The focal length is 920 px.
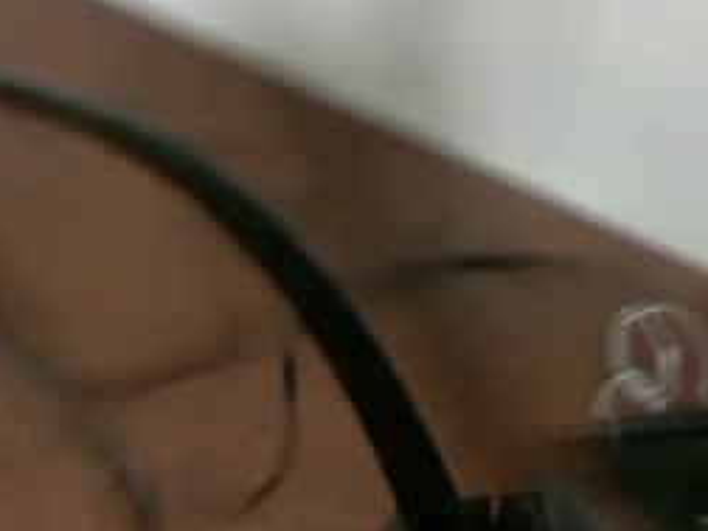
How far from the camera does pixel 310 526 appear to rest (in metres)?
0.578

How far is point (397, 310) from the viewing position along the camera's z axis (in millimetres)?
686

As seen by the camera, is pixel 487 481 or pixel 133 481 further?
pixel 487 481

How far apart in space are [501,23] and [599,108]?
152 millimetres

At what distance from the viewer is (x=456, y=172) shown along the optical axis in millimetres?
787

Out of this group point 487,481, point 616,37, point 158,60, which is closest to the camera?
point 158,60

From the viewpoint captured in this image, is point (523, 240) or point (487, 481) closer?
point (487, 481)

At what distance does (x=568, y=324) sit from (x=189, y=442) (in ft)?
1.369

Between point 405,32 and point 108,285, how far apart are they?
26.9 centimetres

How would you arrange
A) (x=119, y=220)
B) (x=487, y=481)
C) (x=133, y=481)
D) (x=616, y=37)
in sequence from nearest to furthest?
(x=133, y=481)
(x=119, y=220)
(x=616, y=37)
(x=487, y=481)

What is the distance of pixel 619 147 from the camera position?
0.803 m

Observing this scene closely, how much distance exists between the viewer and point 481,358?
737 millimetres

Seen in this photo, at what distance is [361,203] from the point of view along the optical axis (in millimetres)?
696

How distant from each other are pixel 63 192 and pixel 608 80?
411mm

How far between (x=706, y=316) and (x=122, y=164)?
0.738m

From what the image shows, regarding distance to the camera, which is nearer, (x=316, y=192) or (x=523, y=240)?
(x=316, y=192)

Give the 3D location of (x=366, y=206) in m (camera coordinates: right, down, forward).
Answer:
(0.012, -0.046, 0.699)

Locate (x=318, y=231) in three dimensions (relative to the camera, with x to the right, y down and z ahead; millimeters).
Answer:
(-22, -25, 657)

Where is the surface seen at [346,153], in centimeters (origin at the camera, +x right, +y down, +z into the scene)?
(-0.3, -8.6, 70.2)

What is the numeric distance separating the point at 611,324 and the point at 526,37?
1.148 feet

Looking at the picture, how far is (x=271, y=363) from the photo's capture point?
59.5 centimetres

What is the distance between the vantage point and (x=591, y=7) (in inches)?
24.31

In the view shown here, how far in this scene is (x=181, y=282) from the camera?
0.570m
